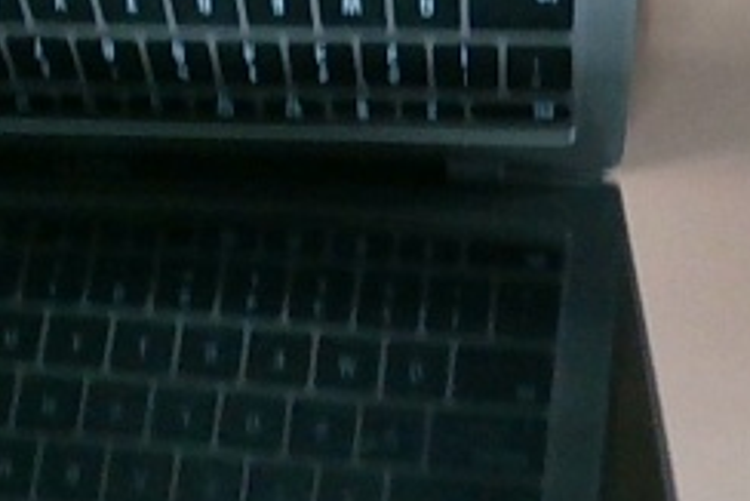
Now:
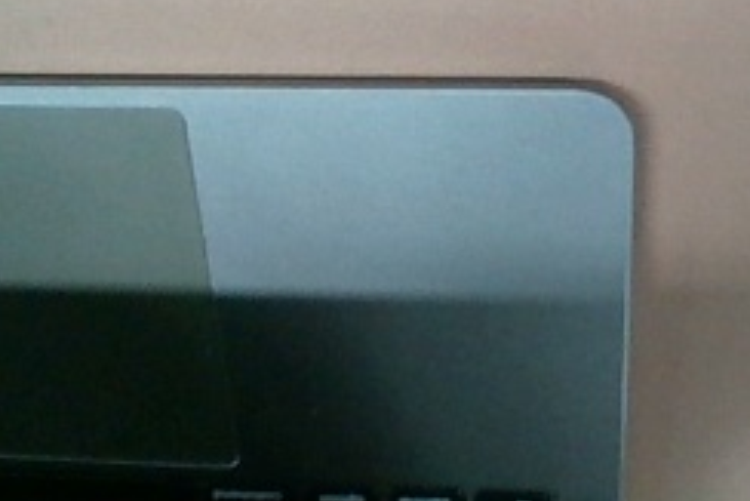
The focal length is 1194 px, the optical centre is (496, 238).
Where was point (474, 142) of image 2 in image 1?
out of view
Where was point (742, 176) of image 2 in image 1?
out of view
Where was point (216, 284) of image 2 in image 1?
out of view
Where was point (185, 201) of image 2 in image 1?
out of view
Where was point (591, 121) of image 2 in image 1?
out of view
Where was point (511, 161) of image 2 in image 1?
out of view
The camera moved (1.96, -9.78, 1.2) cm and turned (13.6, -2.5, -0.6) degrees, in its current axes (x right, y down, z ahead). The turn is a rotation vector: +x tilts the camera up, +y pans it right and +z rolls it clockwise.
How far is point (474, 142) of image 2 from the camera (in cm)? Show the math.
Same point in image 1: out of view, so can't triangulate
Depth ≈ 22.3 cm
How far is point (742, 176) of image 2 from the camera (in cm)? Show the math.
Same point in image 1: out of view, so can't triangulate
Depth ≈ 23.0 cm
